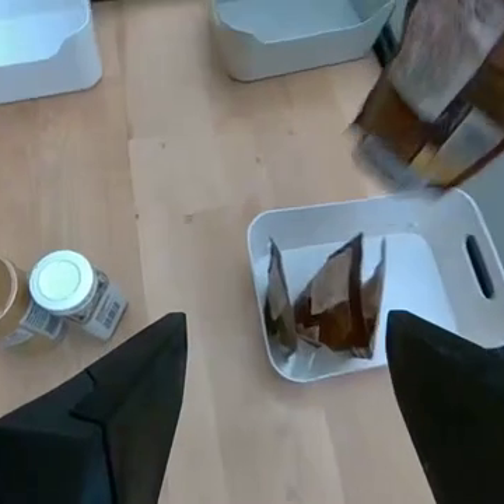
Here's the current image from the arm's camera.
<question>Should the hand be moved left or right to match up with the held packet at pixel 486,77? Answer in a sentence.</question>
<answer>Horizontally, the held packet at pixel 486,77 is offset from the gripper to the right.</answer>
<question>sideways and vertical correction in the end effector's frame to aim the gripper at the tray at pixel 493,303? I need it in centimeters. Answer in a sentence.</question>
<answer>In the gripper's frame, pointing the fingers straight at the tray at pixel 493,303 calls for a shift of 19.6 centimeters to the right and 11.2 centimeters down.</answer>
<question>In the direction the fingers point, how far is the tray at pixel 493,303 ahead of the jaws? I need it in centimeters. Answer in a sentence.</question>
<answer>Projected onto the approach axis, the distance from the fingertips to the tray at pixel 493,303 comes to 23.5 centimeters.</answer>
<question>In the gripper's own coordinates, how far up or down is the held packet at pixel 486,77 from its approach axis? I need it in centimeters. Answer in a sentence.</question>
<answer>The up/down offset of the held packet at pixel 486,77 from the tool axis, in the tool frame, is 5.9 centimeters up.</answer>
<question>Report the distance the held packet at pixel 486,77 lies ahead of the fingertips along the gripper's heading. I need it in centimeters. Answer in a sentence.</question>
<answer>Depth-wise, along the approach, the held packet at pixel 486,77 lies in front of the fingers by 10.1 centimeters.</answer>
